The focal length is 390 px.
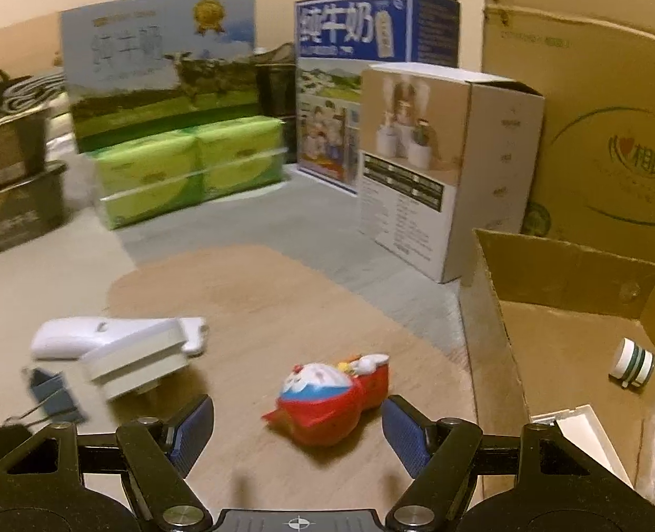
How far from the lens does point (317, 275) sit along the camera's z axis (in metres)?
0.354

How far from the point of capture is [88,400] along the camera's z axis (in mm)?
215

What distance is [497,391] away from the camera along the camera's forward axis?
0.188 metres

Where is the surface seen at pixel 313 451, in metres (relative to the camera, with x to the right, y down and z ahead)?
(-0.007, 0.101, 0.200)

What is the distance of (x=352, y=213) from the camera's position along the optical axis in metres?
0.478

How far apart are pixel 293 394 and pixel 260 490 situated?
54 millimetres

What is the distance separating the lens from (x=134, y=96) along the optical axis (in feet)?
1.429

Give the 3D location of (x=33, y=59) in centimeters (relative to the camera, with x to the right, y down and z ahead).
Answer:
(-104.6, -81.0, 100.8)

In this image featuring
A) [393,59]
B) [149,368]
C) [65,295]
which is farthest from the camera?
[393,59]

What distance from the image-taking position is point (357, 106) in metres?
0.476

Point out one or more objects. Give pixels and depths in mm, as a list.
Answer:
- open cardboard box (563, 281): 303 mm
- cream box (136, 364): 188 mm
- white remote (78, 337): 245 mm

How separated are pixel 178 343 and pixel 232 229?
245mm

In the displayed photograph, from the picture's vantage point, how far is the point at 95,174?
39.5 centimetres

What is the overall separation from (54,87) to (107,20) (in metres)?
0.714

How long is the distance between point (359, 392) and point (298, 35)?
51.5 cm

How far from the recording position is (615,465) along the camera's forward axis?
17.2 cm

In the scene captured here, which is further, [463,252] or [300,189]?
[300,189]

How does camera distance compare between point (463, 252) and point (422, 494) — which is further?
point (463, 252)
